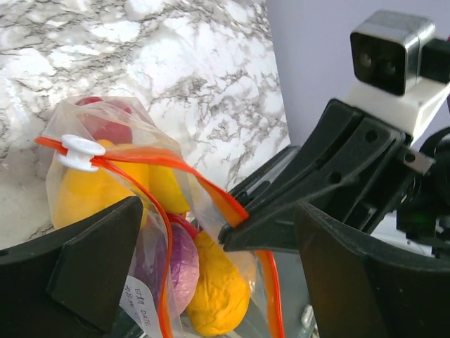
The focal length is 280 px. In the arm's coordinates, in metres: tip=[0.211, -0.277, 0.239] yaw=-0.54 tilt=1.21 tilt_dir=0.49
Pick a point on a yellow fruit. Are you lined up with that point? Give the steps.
Yellow fruit: pixel (99, 184)
Spot straight below the gripper: (45, 198)
Gap right in the image ≈ -0.001 m
Gap up in the image ≈ 0.013 m
Image right, in the arm's axes = (cos(yaw), sin(yaw)) = (cos(-0.54), sin(-0.54)) = (0.858, -0.514)
Image up, in the arm's axes = (-sin(yaw), cos(yaw)) = (0.514, 0.858)
Move = gap right × image right + gap up × image up = -0.001 × (0.858, -0.514) + 0.013 × (0.514, 0.858) = (0.006, 0.012) m
Goal = tip + move = (0.211, -0.277) + (0.006, 0.012) = (0.217, -0.265) m
Length of the move = √(0.006² + 0.012²) = 0.013 m
Lined up (within 0.02 m)? 0.013 < 0.02, so yes
